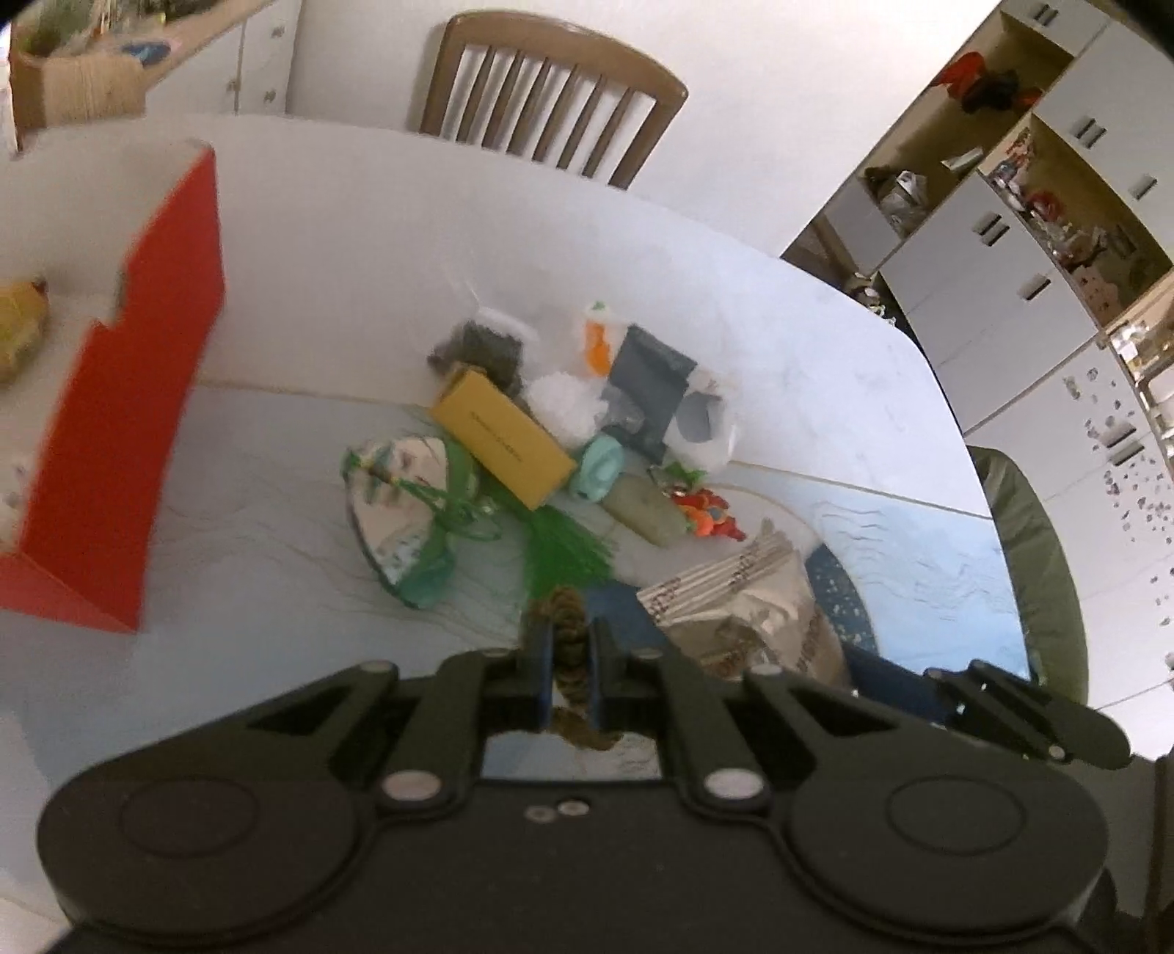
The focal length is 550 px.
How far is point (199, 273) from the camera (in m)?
0.20
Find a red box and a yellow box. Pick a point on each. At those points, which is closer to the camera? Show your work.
Red box: at (144, 369), depth ≈ 16.8 cm
Yellow box: at (475, 412), depth ≈ 25.3 cm
Depths: 16.8 < 25.3
Closer: red box
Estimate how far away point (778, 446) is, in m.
0.38
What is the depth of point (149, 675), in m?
0.17
